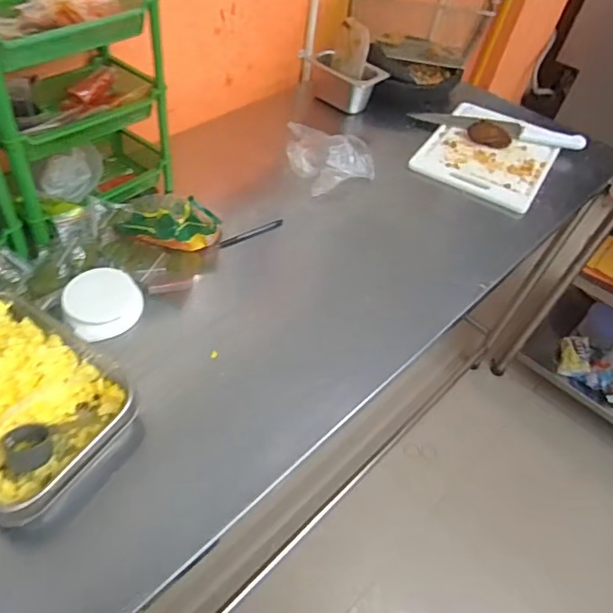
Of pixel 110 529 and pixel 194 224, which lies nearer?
pixel 110 529

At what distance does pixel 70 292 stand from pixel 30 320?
0.261 ft

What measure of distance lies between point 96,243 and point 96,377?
268 mm

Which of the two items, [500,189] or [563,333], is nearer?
[500,189]

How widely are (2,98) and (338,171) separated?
0.63 metres

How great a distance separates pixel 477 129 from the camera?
4.099 feet

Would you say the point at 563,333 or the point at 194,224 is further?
the point at 563,333

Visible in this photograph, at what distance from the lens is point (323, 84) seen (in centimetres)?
129.0

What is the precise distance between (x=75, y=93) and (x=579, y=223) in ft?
4.19

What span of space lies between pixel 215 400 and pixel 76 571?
0.28 meters

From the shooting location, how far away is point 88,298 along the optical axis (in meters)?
0.76

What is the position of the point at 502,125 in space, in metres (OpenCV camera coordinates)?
(0.436, -0.422, 1.267)

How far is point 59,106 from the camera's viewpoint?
84.7 centimetres

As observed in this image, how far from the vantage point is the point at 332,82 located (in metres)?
1.27

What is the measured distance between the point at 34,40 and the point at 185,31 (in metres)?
0.48

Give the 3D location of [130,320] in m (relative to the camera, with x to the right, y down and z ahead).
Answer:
(-0.267, 0.018, 0.759)

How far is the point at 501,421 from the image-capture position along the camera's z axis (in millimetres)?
1975

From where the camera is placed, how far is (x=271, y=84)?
1.35m

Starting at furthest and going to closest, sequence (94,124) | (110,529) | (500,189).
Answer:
(500,189)
(94,124)
(110,529)

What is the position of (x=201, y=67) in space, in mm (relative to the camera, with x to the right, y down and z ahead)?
(-246, -547, 1143)

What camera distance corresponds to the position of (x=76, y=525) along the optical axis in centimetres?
64.1

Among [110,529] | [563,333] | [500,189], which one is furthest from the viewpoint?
[563,333]

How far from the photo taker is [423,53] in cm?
138.2
